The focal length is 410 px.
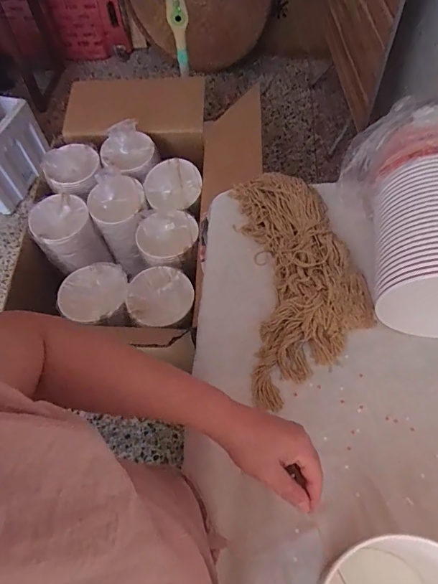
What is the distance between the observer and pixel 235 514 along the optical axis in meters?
0.486

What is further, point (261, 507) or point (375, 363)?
point (375, 363)

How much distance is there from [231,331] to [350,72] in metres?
1.446

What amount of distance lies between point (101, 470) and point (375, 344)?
1.485 feet

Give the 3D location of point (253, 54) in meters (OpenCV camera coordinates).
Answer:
(0.194, -1.326, 2.277)

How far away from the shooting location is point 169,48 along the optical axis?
2367mm

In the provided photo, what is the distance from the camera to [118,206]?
3.781 feet

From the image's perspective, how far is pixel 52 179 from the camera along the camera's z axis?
1.180 m

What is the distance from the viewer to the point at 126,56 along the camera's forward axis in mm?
2528

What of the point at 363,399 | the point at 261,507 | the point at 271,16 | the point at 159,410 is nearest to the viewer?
the point at 159,410

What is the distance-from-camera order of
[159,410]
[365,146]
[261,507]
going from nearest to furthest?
[159,410] < [261,507] < [365,146]

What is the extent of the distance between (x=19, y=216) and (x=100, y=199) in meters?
0.786

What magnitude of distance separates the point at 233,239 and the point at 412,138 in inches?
12.02

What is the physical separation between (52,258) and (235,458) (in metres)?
0.952

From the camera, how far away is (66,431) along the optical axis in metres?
0.228

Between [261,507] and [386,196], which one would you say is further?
[386,196]

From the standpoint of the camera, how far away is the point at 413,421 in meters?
0.528

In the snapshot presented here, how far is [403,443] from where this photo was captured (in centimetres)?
51.7

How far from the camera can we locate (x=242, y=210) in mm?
698

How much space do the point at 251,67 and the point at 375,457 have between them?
2.293m

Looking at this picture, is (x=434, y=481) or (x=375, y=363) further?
(x=375, y=363)

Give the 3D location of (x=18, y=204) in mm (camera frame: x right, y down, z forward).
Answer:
(-856, -372, 1744)

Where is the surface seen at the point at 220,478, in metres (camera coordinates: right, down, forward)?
(0.001, 0.228, 0.500)
